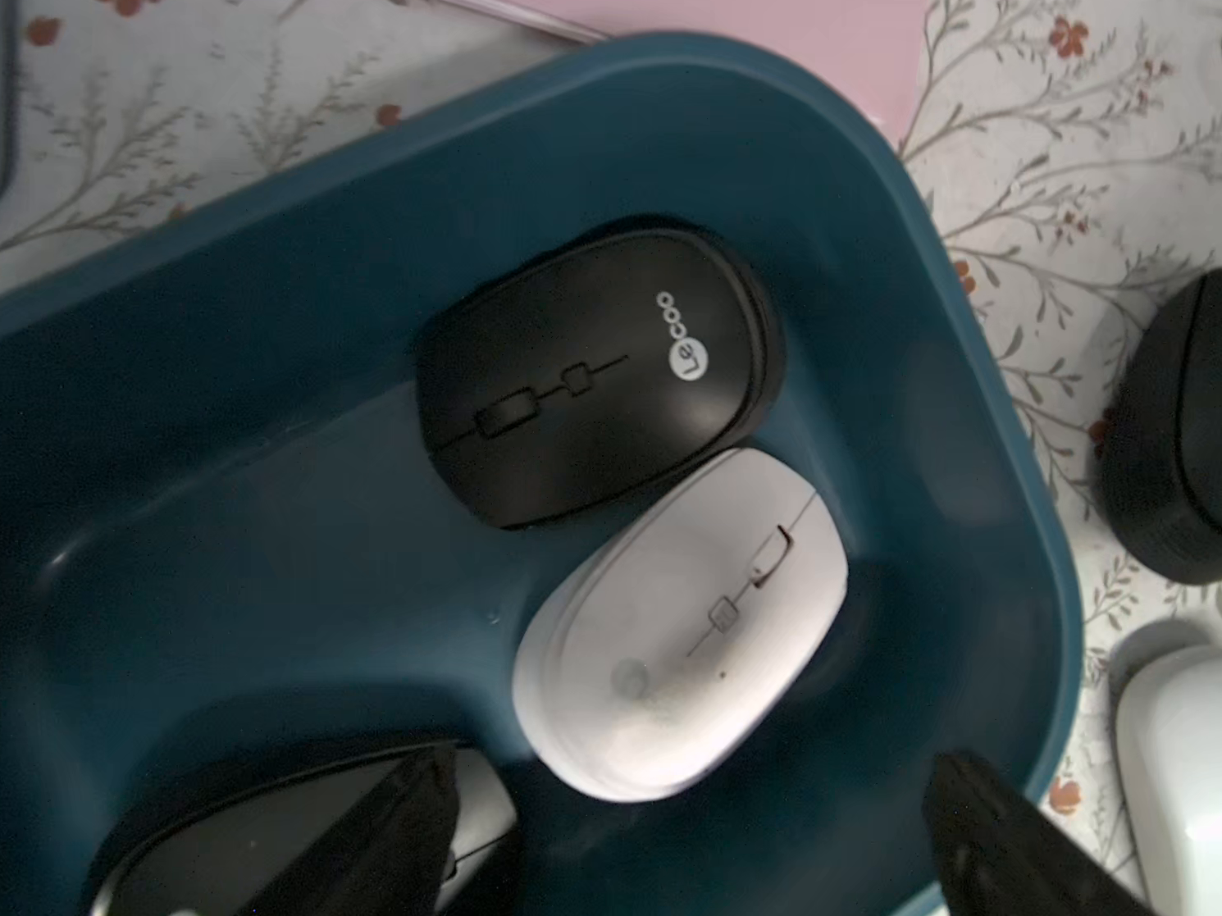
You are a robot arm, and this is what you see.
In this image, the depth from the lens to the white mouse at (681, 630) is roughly 12.8 cm.
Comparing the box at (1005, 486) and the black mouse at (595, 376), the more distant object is the black mouse.
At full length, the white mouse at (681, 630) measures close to 9.2 cm.
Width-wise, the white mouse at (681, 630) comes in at 5.3 cm.
